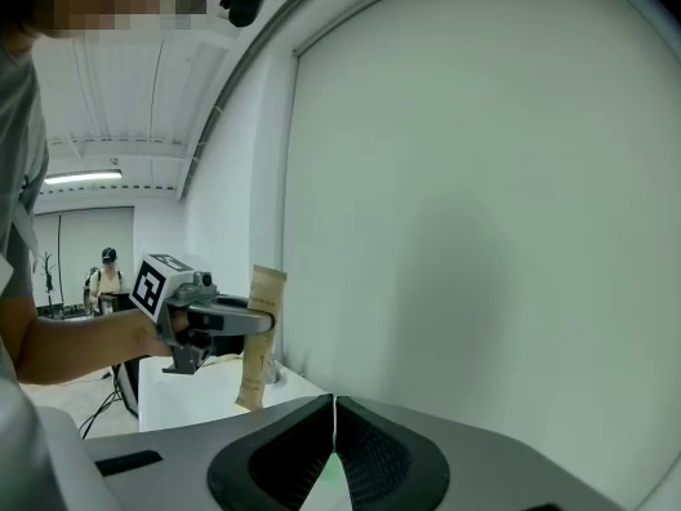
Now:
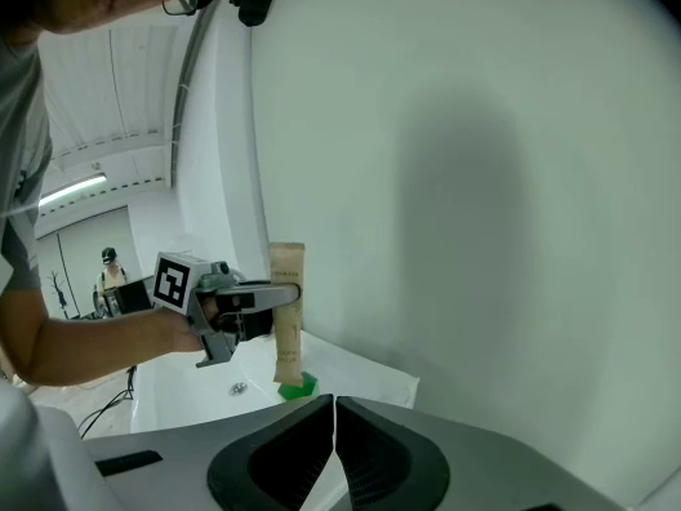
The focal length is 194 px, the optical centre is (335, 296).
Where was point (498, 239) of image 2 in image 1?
[491, 334]
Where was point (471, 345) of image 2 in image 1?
[459, 410]
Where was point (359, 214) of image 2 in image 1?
[378, 291]
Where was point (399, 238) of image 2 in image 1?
[411, 318]
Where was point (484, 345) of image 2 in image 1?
[470, 411]
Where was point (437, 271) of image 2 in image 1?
[439, 351]
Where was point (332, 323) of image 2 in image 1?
[335, 375]
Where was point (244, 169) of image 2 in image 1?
[270, 216]
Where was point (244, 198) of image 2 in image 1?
[266, 243]
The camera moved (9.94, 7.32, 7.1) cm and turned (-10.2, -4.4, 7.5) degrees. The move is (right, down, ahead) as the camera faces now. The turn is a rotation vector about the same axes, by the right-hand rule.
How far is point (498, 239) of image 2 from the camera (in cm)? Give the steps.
Match in image 1: (491, 334)
Lens distortion: too large to triangulate
Estimated depth ~ 27.6 cm
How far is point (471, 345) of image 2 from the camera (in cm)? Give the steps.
Match in image 1: (459, 410)
Lens distortion: too large to triangulate
Estimated depth ~ 37.1 cm
